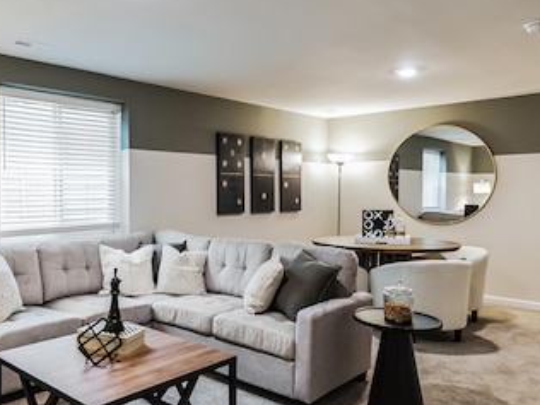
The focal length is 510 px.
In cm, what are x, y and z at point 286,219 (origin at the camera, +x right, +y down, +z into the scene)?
(17, 23, 671)

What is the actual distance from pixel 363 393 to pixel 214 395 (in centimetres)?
94

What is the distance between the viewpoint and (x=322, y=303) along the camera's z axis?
3249mm

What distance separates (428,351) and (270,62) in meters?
2.65

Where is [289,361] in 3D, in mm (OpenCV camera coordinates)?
(102, 927, 2996)

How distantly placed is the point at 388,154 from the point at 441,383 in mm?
3892

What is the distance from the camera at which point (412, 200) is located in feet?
22.7

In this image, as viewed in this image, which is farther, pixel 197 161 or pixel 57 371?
pixel 197 161

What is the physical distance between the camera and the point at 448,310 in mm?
4544

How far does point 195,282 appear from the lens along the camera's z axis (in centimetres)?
397

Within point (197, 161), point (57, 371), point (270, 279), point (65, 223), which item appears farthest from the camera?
point (197, 161)

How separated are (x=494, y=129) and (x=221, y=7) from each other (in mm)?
4298

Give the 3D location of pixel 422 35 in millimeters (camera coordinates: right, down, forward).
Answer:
(974, -1106, 3796)

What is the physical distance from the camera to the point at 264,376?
3.09 metres

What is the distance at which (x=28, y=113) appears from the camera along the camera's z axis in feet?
13.1

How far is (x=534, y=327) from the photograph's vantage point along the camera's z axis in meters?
5.31

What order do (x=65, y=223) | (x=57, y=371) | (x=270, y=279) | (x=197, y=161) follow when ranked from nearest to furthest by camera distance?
(x=57, y=371) < (x=270, y=279) < (x=65, y=223) < (x=197, y=161)

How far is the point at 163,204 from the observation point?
16.5ft

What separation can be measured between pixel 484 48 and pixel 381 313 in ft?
7.33

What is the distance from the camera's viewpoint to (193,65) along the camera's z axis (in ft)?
14.1

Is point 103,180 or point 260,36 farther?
point 103,180

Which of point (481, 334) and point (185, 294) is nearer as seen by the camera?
point (185, 294)

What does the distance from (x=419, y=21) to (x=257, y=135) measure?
2.96m
